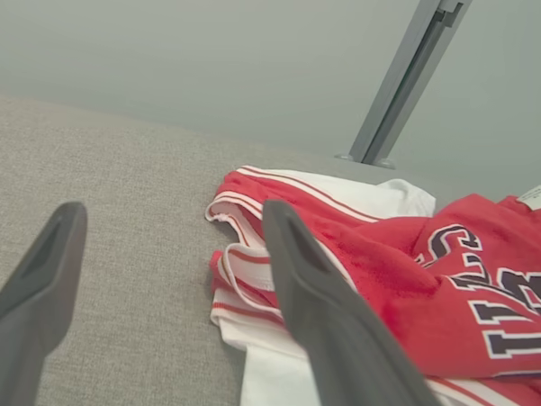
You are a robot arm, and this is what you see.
estimated depth of pixel x=27, y=68 (millimeters) = 613
distance between pixel x=115, y=286 and pixel x=493, y=255 (millimeters) = 239
distance to pixel x=534, y=175 minus distance to pixel x=289, y=60 (millimeters) = 180
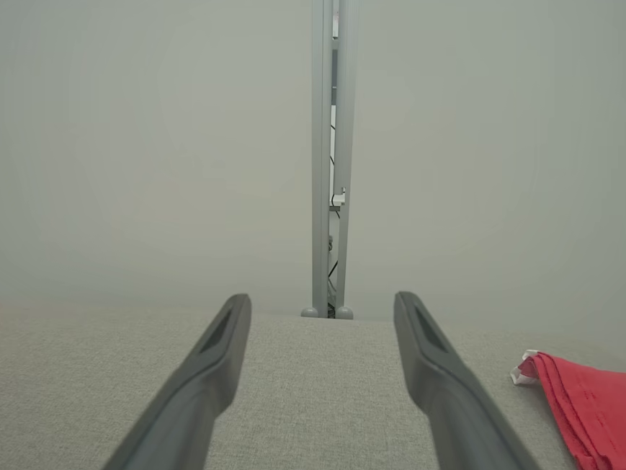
estimated depth of pixel x=611, y=339 (millimeters) = 714
distance between pixel x=342, y=363 and pixel x=485, y=11 (millimeters) = 610
distance to pixel x=416, y=184 minus distance to pixel x=624, y=410 (millimeters) = 437
